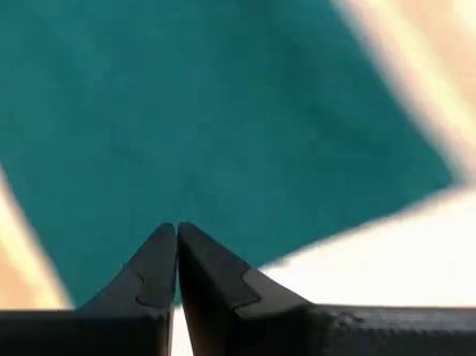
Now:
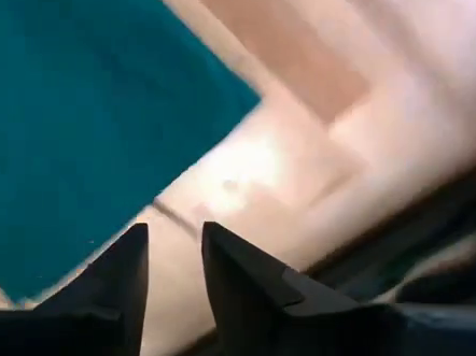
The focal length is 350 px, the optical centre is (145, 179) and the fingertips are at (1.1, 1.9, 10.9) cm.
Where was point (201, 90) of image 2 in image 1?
[397, 150]
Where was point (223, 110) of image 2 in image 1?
[418, 174]
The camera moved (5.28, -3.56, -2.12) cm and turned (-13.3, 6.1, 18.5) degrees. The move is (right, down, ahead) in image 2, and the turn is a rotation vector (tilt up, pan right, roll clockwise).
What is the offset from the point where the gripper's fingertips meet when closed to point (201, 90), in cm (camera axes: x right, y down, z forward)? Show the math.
Match in image 1: (397, 150)
Lens distortion: small
With the camera's turn undone = (397, 150) rotated by (13.3, -6.1, -18.5) degrees = (326, -4)
Disparity in x = 326 - 201 = 125 px
Pixels from centre = 326 - 145 = 181 px
Depth = (focal length * move right - pixels from centre * move ahead) / disparity = (350 * 5.28 - 181 * (-2.12)) / 125 = (1848 - (-383.72)) / 125 = 2231.72 / 125 = 17.9 cm
Right of the camera = (x - centre x) * depth / focal length = (201 - 145) * 17.9 / 350 = 2.9 cm
Down from the camera = (y - centre y) * depth / focal length = (90 - 179) * 17.9 / 350 = -4.6 cm
From the fingertips = (right, down, depth) - fingertips = (2.9, -4.6, 17.9) - (1.1, 1.9, 10.9) = (1.8, -6.5, 7.0) cm
Between the fingers? no
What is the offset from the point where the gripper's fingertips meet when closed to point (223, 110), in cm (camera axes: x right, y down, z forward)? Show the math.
Match in image 1: (418, 174)
Lens distortion: small
With the camera's turn undone = (418, 174) rotated by (13.3, -6.1, -18.5) degrees = (348, 15)
Disparity in x = 348 - 223 = 125 px
Pixels from centre = 348 - 145 = 203 px
Depth = (focal length * move right - pixels from centre * move ahead) / disparity = (350 * 5.28 - 203 * (-2.12)) / 125 = (1848 - (-430.36)) / 125 = 2278.36 / 125 = 18.2 cm
Right of the camera = (x - centre x) * depth / focal length = (223 - 145) * 18.2 / 350 = 4.1 cm
Down from the camera = (y - centre y) * depth / focal length = (110 - 179) * 18.2 / 350 = -3.6 cm
From the fingertips = (right, down, depth) - fingertips = (4.1, -3.6, 18.2) - (1.1, 1.9, 10.9) = (3.0, -5.5, 7.3) cm
Between the fingers? no
